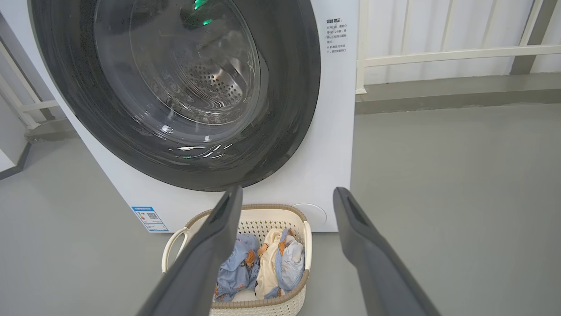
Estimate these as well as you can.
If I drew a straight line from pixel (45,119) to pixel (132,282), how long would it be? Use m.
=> Around 1.503 metres, point to point.
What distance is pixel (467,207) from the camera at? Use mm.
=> It's about 618 millimetres away.
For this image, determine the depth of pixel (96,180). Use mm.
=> It's 986 millimetres away.
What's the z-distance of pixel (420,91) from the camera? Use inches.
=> Around 44.3 inches.
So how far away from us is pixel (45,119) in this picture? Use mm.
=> It's about 1406 millimetres away.
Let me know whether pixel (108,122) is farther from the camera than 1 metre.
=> No
